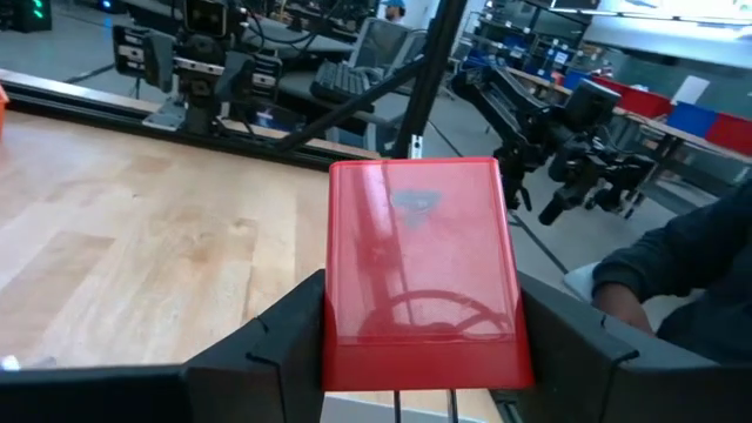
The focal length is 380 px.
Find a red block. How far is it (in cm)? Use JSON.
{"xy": [422, 273], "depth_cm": 8.8}
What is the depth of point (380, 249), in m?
0.09
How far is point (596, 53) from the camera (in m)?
5.06
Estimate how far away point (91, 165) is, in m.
0.50
